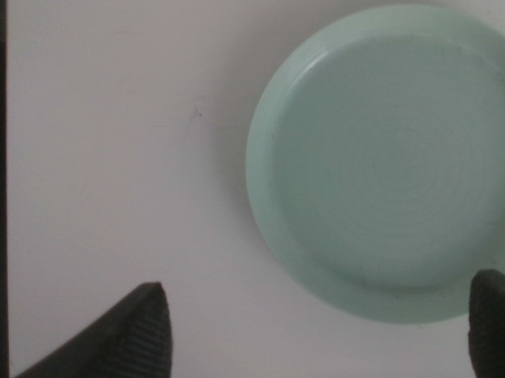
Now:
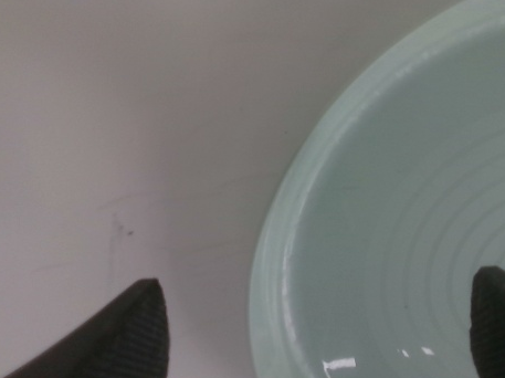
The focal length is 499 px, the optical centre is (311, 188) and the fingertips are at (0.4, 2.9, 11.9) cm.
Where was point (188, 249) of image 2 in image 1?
[225, 127]
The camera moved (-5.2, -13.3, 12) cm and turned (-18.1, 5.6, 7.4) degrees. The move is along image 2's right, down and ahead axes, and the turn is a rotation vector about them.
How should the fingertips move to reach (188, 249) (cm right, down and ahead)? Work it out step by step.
In image 1: (225, 127)
Lens distortion: small
Without the rotation = (225, 127) rotated by (18.1, -5.6, -7.4) degrees = (144, -32)
Parallax in y = -32 - 249 = -281 px
Pixels from centre = -32 - 188 = -220 px
Depth = (focal length × move down - pixels from centre × move ahead) / parallax = (499 × (-13.3) - (-220) × 12) / (-281) = (-6636.7 - (-2640)) / (-281) = -3996.7 / (-281) = 14.2 cm
Right of the camera = (x - centre x) × depth / focal length = (188 - 311) × 14.2 / 499 = -3.5 cm
Down from the camera = (y - centre y) × depth / focal length = (249 - 188) × 14.2 / 499 = 1.7 cm
Offset = (right, down, depth) - fingertips = (-3.5, 1.7, 14.2) - (0.4, 2.9, 11.9) = (-3.9, -1.2, 2.3) cm
Between the fingers? no
